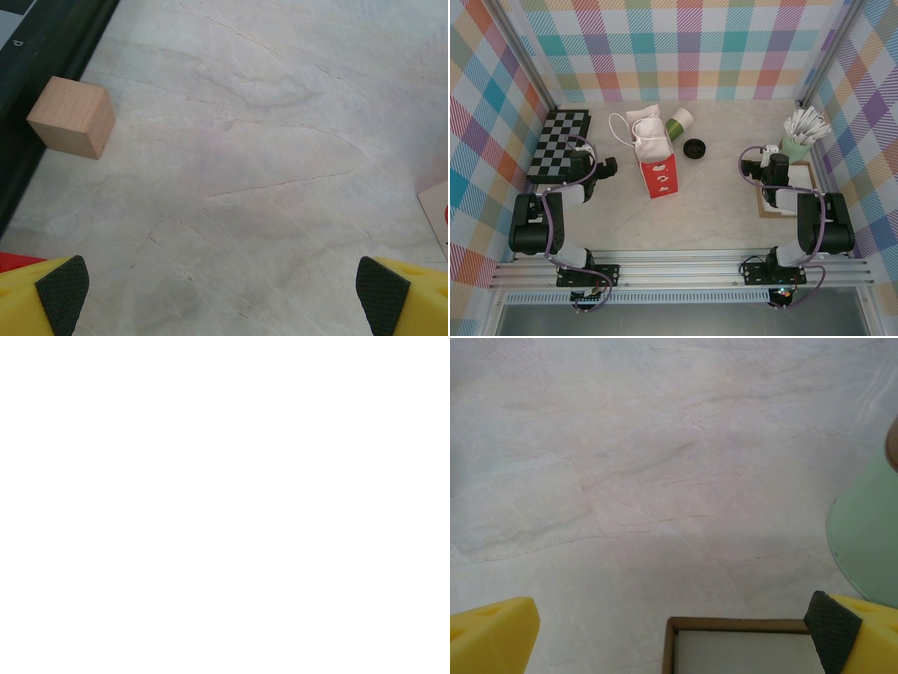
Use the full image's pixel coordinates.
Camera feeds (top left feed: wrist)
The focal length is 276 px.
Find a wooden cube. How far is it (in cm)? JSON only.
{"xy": [72, 117], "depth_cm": 13.7}
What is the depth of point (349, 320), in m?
0.15
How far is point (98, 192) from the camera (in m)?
0.15
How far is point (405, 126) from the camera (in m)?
0.22
